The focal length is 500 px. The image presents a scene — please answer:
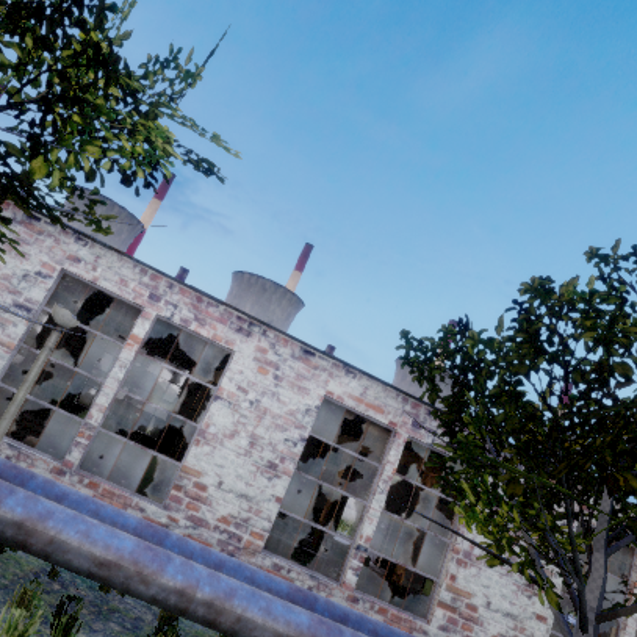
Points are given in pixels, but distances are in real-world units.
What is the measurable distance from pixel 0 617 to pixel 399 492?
2033cm

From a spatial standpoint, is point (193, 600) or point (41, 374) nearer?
point (193, 600)

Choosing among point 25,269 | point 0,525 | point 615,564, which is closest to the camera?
point 0,525

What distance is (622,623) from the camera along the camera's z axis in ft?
39.2

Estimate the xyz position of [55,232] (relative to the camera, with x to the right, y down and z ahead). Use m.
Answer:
(-5.07, -1.66, 9.02)

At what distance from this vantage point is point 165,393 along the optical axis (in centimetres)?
3038

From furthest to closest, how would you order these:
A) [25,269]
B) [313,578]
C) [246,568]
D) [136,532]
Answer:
1. [313,578]
2. [25,269]
3. [246,568]
4. [136,532]

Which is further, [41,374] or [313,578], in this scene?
[41,374]

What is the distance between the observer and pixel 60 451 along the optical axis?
938 centimetres

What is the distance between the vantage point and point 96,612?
22.2ft

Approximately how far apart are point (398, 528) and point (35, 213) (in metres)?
20.5

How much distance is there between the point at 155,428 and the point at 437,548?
1673 cm

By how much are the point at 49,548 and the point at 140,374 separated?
15.8 meters

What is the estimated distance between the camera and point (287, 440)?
998 cm

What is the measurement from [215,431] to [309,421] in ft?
6.17

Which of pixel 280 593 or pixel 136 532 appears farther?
pixel 280 593

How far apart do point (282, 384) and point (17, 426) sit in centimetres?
1061

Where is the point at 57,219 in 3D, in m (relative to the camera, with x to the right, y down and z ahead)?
(-2.04, -0.77, 3.65)

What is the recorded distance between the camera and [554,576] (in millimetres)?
11462

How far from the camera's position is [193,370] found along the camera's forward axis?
2144cm

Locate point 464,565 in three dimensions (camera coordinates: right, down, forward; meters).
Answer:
(2.84, 4.95, 10.84)

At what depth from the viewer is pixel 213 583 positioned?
618cm

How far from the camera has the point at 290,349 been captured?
10233 millimetres
